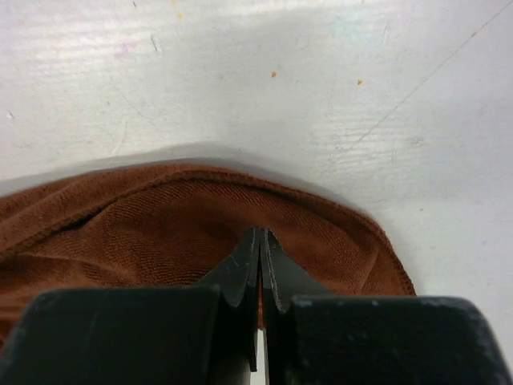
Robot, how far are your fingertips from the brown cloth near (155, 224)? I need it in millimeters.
around 57 mm
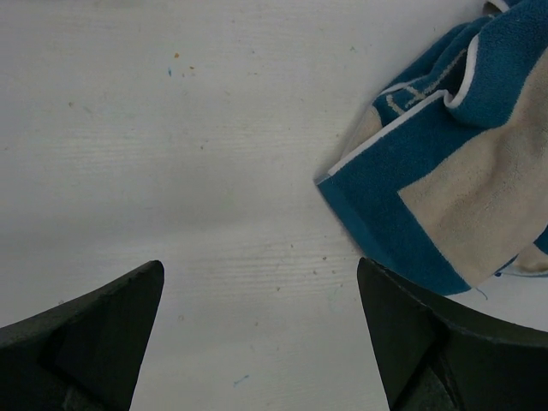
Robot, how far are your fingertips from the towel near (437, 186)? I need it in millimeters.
around 192 mm
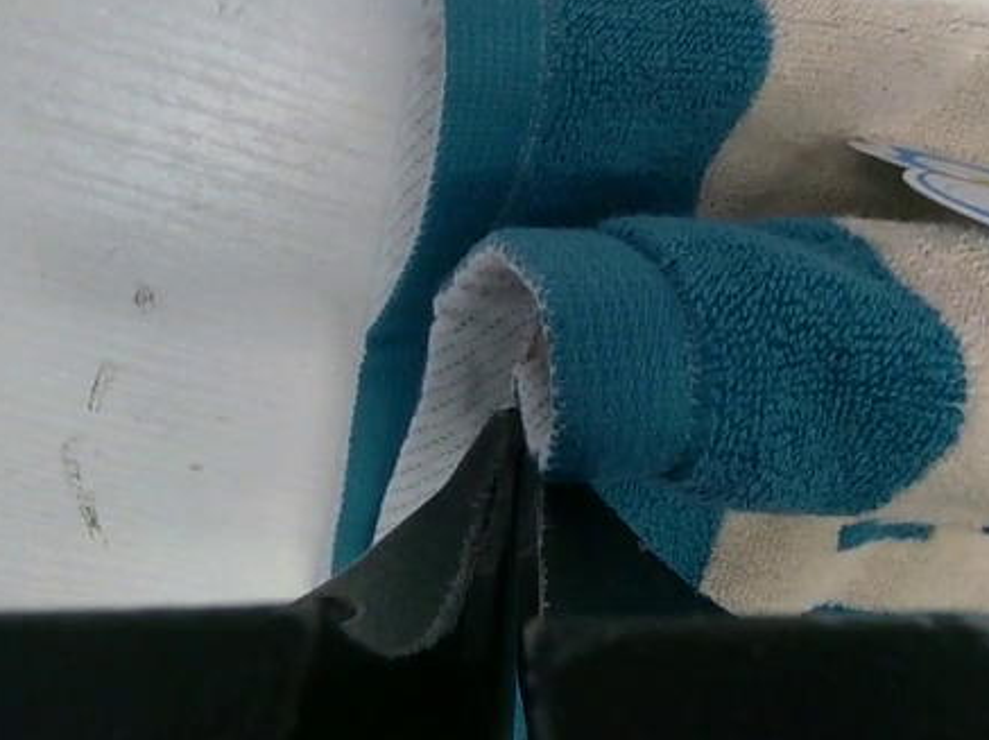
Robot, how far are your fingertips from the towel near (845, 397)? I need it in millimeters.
around 52 mm
